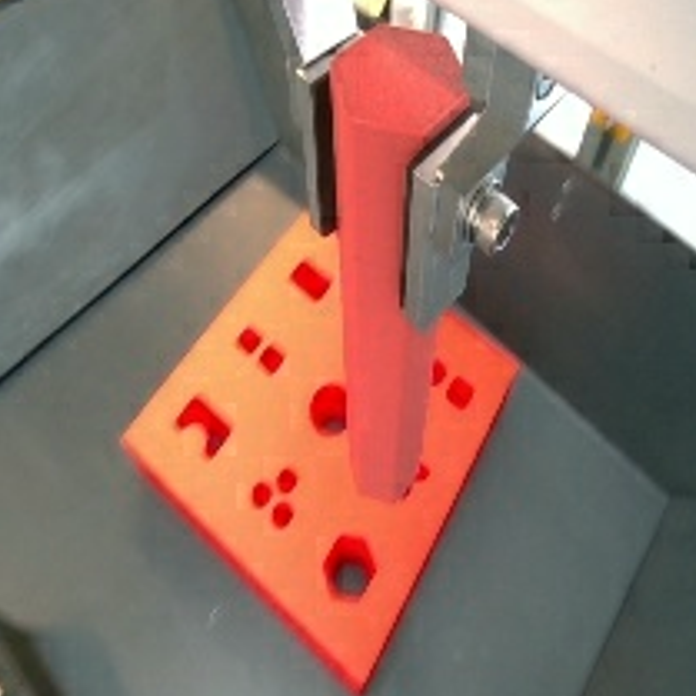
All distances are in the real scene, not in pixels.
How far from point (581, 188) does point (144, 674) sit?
1.390 feet

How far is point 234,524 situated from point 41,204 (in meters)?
0.31

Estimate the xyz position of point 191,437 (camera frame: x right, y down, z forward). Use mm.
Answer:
(-121, 52, 405)

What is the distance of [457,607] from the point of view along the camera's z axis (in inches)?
15.75

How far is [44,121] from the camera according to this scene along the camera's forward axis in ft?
1.63

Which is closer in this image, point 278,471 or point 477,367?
point 278,471

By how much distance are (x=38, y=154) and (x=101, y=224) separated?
70 mm

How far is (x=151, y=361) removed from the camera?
49.3 centimetres

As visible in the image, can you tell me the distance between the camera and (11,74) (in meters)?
0.48

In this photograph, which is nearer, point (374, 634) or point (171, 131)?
point (374, 634)

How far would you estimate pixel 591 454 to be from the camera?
1.489ft

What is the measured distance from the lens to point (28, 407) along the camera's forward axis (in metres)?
0.47

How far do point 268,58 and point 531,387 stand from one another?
384mm

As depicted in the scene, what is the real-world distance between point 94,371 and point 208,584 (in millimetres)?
194

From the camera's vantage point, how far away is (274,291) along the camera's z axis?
0.46 meters

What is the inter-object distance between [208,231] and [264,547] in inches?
11.45

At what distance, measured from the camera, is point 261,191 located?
23.00 inches

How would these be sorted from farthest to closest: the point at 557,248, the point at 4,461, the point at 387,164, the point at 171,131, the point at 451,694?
1. the point at 171,131
2. the point at 4,461
3. the point at 557,248
4. the point at 451,694
5. the point at 387,164

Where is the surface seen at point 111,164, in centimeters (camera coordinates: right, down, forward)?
(-23.8, -13.8, 52.6)

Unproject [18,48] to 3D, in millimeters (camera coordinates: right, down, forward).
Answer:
(-305, -208, 484)

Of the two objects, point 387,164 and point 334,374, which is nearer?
point 387,164

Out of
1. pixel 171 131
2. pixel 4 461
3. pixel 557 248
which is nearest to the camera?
pixel 557 248

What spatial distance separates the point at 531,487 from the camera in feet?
1.45
